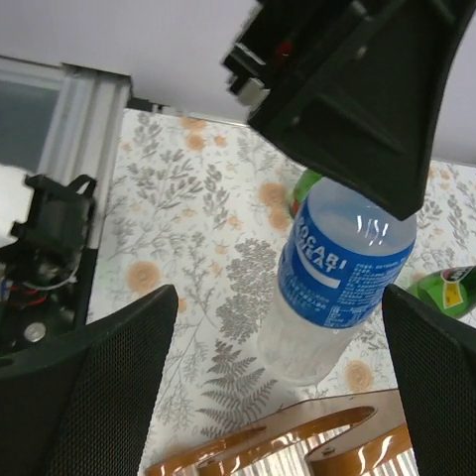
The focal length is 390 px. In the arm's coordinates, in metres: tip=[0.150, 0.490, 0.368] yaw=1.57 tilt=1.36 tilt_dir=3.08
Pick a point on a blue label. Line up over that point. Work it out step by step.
Blue label: pixel (333, 285)
Where the gripper would land: (195, 391)
Offset right in the image ~ 0.037 m
Offset up in the image ~ 0.019 m
Image right, in the arm's axes = (cos(yaw), sin(yaw)) = (cos(1.57), sin(1.57)) = (0.001, 1.000)
Image up, in the arm's axes = (-sin(yaw), cos(yaw)) = (-1.000, 0.001)
Move = offset right * image right + offset up * image up = 0.037 * (0.001, 1.000) + 0.019 * (-1.000, 0.001) = (-0.019, 0.037) m
Target = tip + move = (0.150, 0.490) + (-0.019, 0.037) = (0.131, 0.527) m
Distance to move = sqrt((-0.019)**2 + 0.037**2) = 0.042 m
Lined up already (within 0.02 m)? 0.042 >= 0.02, so no
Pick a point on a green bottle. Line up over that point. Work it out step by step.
Green bottle: pixel (456, 290)
Where the gripper would land: (195, 391)
Offset right in the image ~ 0.282 m
Offset up in the image ~ 0.111 m
Image right, in the arm's axes = (cos(yaw), sin(yaw)) = (cos(1.57), sin(1.57)) = (0.001, 1.000)
Image up, in the arm's axes = (-sin(yaw), cos(yaw)) = (-1.000, 0.001)
Move = offset right * image right + offset up * image up = 0.282 * (0.001, 1.000) + 0.111 * (-1.000, 0.001) = (-0.111, 0.282) m
Target = tip + move = (0.150, 0.490) + (-0.111, 0.282) = (0.039, 0.772) m
Distance to move = sqrt((-0.111)**2 + 0.282**2) = 0.303 m
Lined up already (within 0.02 m)? 0.303 >= 0.02, so no
